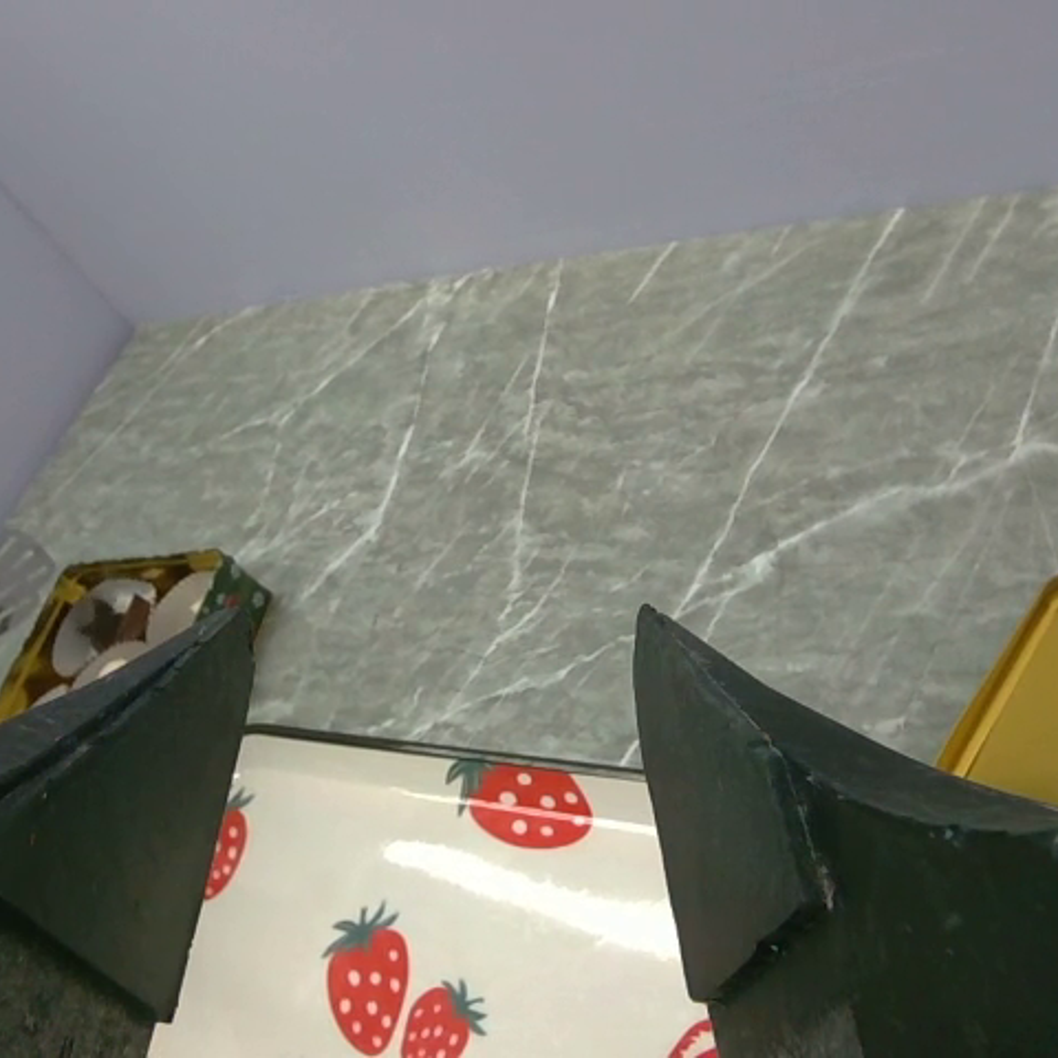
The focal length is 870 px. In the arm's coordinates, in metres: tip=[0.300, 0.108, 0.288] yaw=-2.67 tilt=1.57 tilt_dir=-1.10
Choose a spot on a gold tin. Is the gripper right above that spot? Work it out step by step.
Gold tin: at (1056, 728)
Going straight down, the gripper lands at: (782, 978)
Offset right in the image ≈ 0.126 m
Offset up in the image ≈ 0.077 m
Image right, in the arm's axes = (cos(yaw), sin(yaw)) = (cos(-2.67), sin(-2.67)) = (-0.891, -0.454)
Image up, in the arm's axes = (-sin(yaw), cos(yaw)) = (0.454, -0.891)
Move = offset right × image right + offset up × image up = 0.126 × (-0.891, -0.454) + 0.077 × (0.454, -0.891) = (-0.077, -0.126) m
Goal = tip + move = (0.300, 0.108) + (-0.077, -0.126) = (0.223, -0.018) m
Length of the move = √((-0.077)² + (-0.126)²) = 0.148 m
Lined up (within 0.02 m)? 0.148 ≥ 0.02, so no
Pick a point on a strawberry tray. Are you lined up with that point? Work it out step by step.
Strawberry tray: at (415, 902)
Going straight down, the gripper lands at: (782, 978)
Offset right in the image ≈ -0.165 m
Offset up in the image ≈ 0.048 m
Image right, in the arm's axes = (cos(yaw), sin(yaw)) = (cos(-2.67), sin(-2.67)) = (-0.891, -0.454)
Image up, in the arm's axes = (-sin(yaw), cos(yaw)) = (0.454, -0.891)
Move = offset right × image right + offset up × image up = -0.165 × (-0.891, -0.454) + 0.048 × (0.454, -0.891) = (0.169, 0.032) m
Goal = tip + move = (0.300, 0.108) + (0.169, 0.032) = (0.469, 0.140) m
Length of the move = √(0.169² + 0.032²) = 0.172 m
Lined up (within 0.02 m)? 0.172 ≥ 0.02, so no
